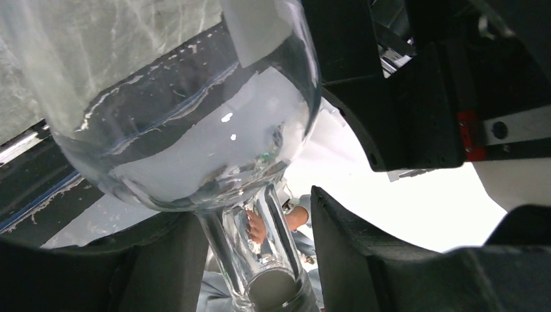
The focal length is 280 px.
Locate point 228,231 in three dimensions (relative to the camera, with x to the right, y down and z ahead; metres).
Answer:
(-0.018, 0.029, 0.111)

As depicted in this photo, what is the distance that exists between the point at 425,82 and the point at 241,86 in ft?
0.26

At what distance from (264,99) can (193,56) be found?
0.03 metres

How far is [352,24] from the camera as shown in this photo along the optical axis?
14.5cm

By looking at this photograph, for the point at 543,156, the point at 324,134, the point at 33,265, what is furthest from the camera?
the point at 324,134

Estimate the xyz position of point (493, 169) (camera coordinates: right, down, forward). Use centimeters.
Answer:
(8.4, 0.5, 10.7)

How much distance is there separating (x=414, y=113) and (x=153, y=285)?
0.411ft

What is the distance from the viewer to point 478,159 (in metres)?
0.11

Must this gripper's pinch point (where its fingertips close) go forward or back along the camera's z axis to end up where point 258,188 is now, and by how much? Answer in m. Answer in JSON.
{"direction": "back", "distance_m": 0.048}

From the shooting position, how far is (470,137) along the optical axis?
0.11m

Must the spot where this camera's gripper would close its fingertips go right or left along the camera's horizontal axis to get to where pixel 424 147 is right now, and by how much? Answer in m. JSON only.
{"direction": "right", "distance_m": 0.075}

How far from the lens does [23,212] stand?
22.8cm

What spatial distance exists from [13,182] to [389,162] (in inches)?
10.34

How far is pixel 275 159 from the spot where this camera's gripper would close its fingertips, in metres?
0.06

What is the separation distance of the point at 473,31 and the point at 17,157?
0.918ft

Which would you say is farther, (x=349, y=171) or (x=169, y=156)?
(x=349, y=171)

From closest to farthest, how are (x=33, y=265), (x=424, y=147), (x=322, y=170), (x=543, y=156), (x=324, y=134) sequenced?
(x=33, y=265) → (x=543, y=156) → (x=424, y=147) → (x=324, y=134) → (x=322, y=170)

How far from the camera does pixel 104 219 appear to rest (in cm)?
33.0

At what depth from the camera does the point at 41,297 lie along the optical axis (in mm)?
43

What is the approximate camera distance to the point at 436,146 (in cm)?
11.9

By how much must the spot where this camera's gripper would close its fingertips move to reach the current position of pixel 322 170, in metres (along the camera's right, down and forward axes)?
(0.321, 0.067, 1.698)

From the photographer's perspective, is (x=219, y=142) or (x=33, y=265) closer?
(x=33, y=265)

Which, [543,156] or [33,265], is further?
[543,156]

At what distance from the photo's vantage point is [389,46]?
34.7cm

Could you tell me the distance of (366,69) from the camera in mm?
145

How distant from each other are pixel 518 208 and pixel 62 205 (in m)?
0.33

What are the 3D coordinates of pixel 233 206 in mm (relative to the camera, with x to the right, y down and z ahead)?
(-16, 18, 107)
